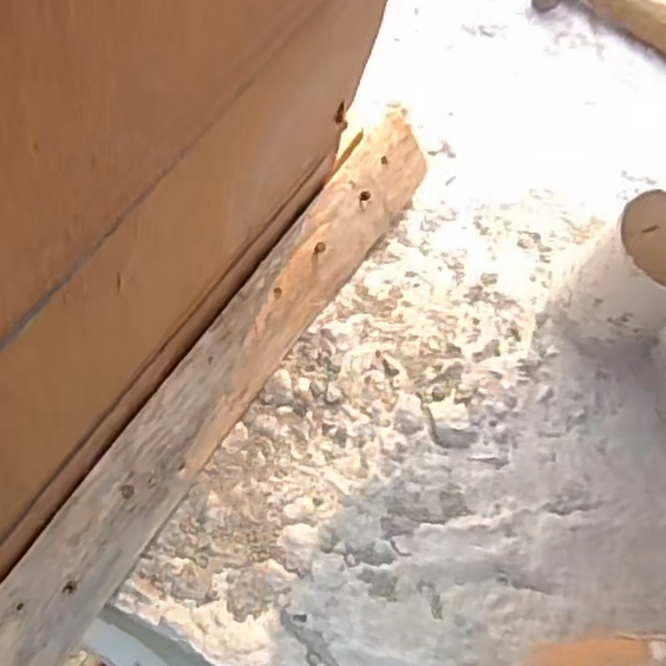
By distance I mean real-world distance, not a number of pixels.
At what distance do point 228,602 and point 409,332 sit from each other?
0.746 ft

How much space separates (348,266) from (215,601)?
0.24 metres

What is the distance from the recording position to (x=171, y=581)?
43.5 centimetres

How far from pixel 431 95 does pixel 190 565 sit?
0.43 m

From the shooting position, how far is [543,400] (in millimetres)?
549

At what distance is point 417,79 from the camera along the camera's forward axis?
0.66 m

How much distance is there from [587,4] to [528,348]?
349 mm

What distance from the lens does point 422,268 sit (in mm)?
575

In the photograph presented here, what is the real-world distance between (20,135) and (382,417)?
1.182 feet

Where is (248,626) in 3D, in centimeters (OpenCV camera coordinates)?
(-5.0, 17.6, 43.1)

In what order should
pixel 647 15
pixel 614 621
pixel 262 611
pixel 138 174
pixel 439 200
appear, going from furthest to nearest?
pixel 647 15 → pixel 439 200 → pixel 614 621 → pixel 262 611 → pixel 138 174

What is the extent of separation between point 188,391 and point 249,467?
67mm

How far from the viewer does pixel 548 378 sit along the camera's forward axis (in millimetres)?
557

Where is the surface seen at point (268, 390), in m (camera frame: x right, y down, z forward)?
(-0.044, 0.039, 0.500)

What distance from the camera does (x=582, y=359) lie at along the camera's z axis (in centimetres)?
56.9

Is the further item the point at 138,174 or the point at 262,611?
the point at 262,611

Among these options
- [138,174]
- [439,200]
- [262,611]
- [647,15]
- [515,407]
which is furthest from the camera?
[647,15]

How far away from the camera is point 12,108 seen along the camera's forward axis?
0.592 feet

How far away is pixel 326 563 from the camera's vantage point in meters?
0.46

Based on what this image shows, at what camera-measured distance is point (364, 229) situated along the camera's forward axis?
54.5 cm

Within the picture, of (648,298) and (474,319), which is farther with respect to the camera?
(474,319)

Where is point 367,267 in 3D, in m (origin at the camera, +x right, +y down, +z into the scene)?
(0.022, -0.046, 0.566)

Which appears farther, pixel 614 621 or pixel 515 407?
pixel 515 407
